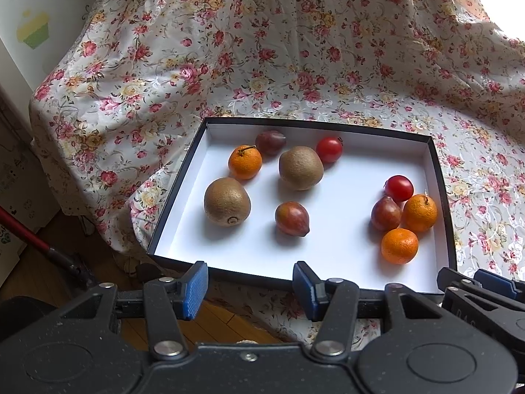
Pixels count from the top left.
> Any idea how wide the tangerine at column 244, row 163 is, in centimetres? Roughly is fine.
4 centimetres
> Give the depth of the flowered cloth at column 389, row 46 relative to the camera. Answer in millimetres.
389 millimetres
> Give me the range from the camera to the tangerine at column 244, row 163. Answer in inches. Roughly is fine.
13 inches
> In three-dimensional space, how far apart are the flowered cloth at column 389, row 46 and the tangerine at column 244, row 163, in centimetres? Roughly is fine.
35 centimetres
